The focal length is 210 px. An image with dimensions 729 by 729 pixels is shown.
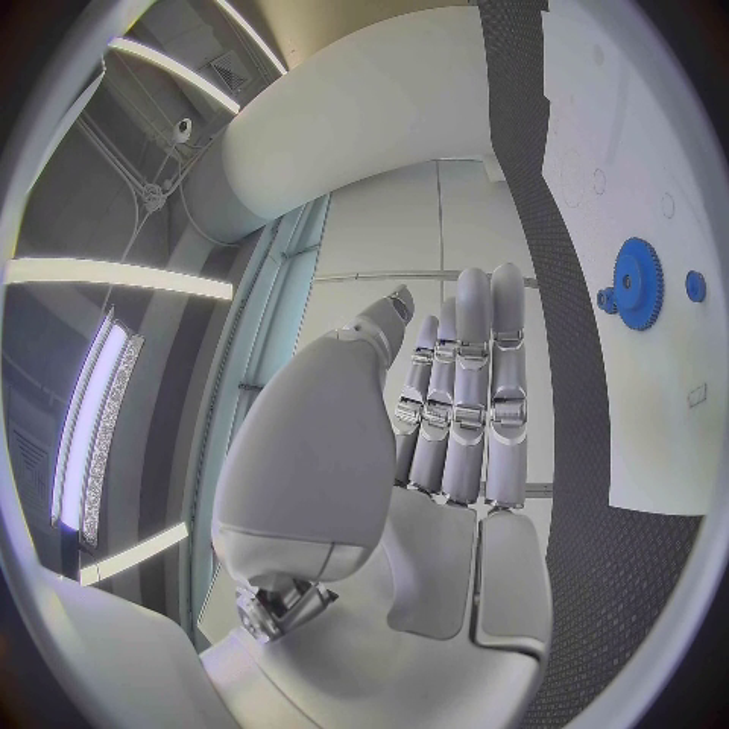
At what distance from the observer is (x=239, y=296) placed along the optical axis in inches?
70.05

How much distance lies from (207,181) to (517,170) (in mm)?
2000

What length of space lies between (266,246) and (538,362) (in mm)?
2548

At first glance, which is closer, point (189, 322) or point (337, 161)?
point (337, 161)

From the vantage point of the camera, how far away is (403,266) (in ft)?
4.19

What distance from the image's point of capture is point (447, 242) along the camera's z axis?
1.20m

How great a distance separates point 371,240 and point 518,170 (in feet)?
4.12

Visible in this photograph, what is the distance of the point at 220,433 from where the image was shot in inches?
66.00

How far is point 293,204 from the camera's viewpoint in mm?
1351

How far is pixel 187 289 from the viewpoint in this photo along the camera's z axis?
3.454 ft

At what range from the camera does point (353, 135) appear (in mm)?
894

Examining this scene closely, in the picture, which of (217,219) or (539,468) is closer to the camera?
(539,468)

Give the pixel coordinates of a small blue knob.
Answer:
[693, 283]

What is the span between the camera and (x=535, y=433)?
0.84m

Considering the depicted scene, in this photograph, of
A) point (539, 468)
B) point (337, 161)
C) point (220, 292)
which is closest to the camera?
point (539, 468)

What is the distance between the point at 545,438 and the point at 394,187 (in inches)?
69.02

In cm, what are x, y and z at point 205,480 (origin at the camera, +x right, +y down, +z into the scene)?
(-152.4, 86.1, 149.2)

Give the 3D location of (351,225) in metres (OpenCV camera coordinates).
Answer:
(-0.132, -0.910, 1.532)
